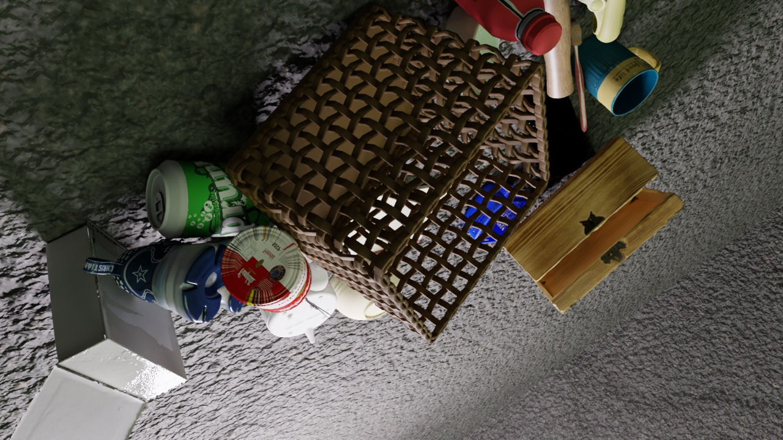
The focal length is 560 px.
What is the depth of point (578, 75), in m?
0.84
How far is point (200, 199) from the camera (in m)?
0.61
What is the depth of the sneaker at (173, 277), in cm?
69.0
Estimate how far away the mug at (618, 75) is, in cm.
86.0
